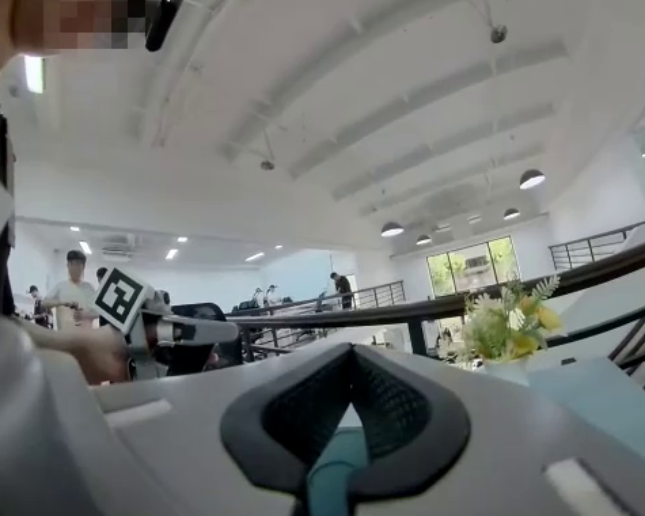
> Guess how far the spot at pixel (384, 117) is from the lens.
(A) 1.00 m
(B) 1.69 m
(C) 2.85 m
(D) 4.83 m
(C) 2.85 m
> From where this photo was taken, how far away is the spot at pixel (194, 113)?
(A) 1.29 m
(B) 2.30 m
(B) 2.30 m
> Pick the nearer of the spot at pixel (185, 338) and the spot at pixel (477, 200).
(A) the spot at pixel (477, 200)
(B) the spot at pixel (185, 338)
(B) the spot at pixel (185, 338)
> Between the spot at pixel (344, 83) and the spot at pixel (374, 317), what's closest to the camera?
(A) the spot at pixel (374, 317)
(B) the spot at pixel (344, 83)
(A) the spot at pixel (374, 317)
